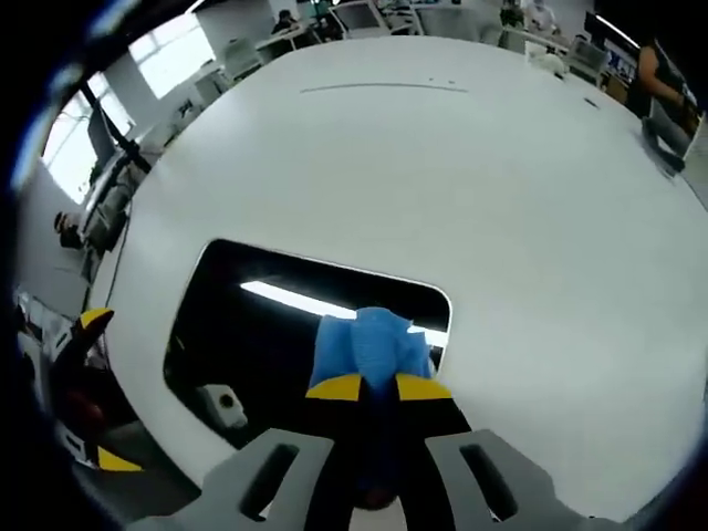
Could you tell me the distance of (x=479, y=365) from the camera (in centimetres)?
12.4

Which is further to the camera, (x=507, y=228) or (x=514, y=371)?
(x=507, y=228)

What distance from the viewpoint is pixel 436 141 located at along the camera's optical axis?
209mm

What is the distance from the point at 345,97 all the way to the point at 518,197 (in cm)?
28.5

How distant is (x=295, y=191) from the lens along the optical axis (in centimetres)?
20.6

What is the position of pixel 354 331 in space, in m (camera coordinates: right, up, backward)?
(-0.007, -0.031, -0.116)

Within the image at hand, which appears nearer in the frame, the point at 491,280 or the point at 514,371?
the point at 514,371

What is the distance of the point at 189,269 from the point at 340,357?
0.641 ft

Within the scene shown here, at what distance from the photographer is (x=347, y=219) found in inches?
7.16

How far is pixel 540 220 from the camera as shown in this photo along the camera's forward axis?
15.6cm

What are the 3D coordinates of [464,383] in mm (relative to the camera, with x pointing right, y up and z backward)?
(58, -68, -122)

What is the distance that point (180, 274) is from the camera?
0.193 meters

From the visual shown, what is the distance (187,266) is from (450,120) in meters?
0.343

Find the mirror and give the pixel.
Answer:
[254, 332]

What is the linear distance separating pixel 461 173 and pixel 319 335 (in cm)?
17.9

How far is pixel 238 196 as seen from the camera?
0.222 metres

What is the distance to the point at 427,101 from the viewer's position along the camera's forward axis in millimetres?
251

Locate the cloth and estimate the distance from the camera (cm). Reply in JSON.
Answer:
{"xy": [371, 344], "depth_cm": 10.8}

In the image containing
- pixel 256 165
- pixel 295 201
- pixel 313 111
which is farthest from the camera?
pixel 313 111
